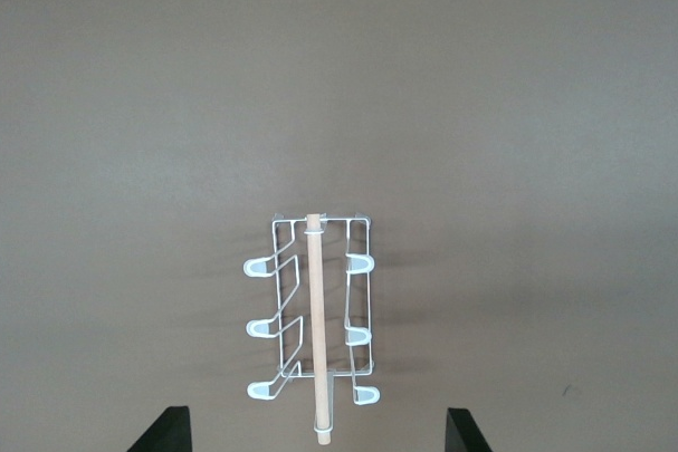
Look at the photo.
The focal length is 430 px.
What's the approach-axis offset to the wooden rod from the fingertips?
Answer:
273 mm.
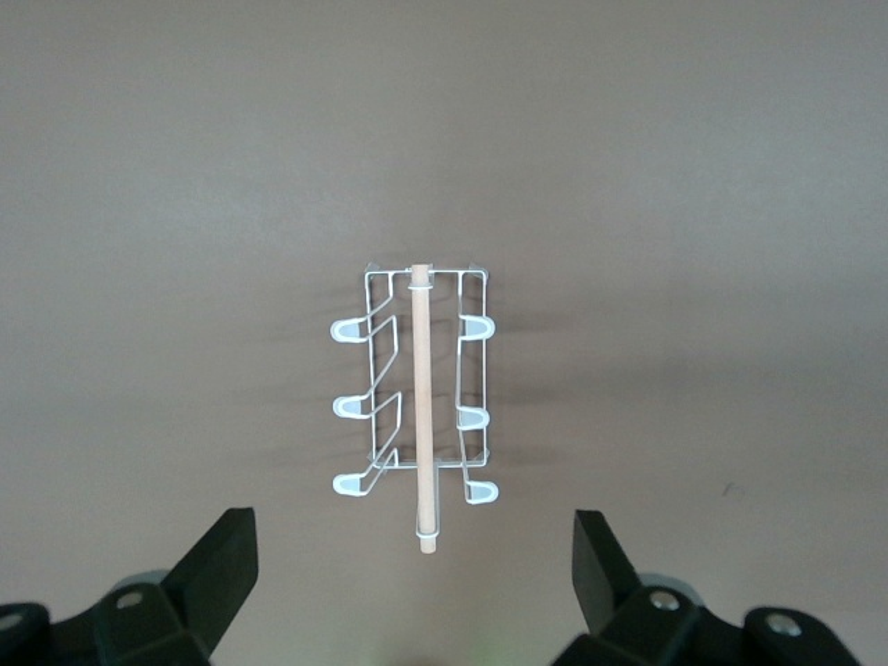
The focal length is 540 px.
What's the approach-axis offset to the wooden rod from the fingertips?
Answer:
269 mm.
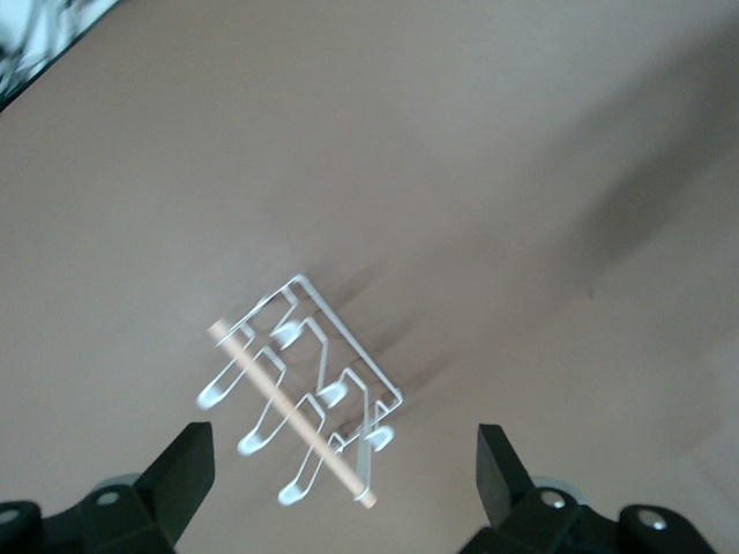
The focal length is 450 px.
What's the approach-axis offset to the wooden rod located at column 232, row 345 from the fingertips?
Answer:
275 mm.
